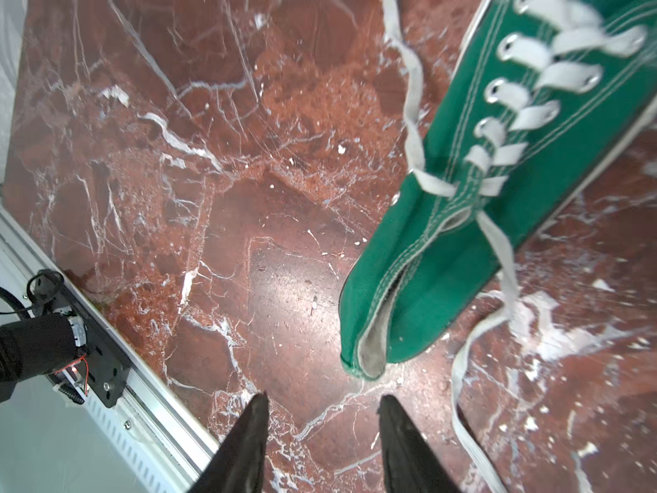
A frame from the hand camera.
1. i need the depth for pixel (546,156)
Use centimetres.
13.7 cm.
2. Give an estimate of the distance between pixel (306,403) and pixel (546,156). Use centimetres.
22.7 cm.
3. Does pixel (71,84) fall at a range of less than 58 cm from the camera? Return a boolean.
True
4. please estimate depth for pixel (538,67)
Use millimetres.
125 mm.
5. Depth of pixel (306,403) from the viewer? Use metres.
0.233 m.
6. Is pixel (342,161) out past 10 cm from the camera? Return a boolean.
True
